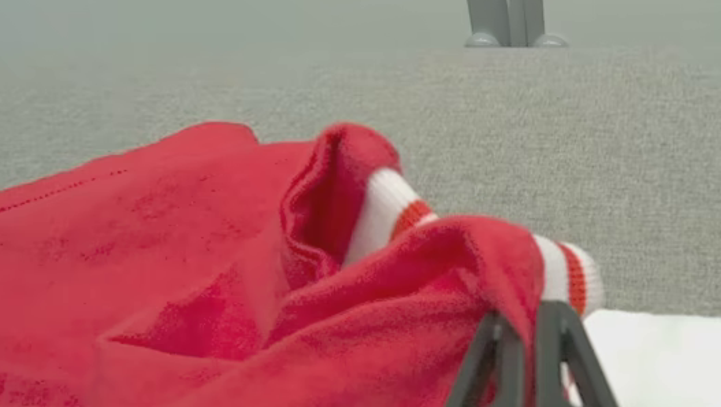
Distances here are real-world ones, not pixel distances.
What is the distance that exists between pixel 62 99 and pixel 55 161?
8.0 cm

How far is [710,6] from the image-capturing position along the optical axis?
1.864 ft

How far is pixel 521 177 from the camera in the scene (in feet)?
0.843

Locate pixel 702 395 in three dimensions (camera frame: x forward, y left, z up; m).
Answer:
(0.146, -0.081, -0.046)

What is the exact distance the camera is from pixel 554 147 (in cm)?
27.1

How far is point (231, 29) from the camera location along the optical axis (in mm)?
789

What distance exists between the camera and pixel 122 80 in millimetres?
425

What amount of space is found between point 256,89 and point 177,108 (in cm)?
4.0

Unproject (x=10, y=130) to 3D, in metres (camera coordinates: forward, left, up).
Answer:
(0.394, 0.176, 0.036)

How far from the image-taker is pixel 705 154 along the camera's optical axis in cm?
24.5

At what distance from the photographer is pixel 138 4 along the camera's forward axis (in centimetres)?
81.4

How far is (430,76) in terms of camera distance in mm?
354

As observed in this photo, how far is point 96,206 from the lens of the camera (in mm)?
249

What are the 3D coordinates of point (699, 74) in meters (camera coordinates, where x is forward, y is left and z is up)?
(0.299, -0.158, 0.062)
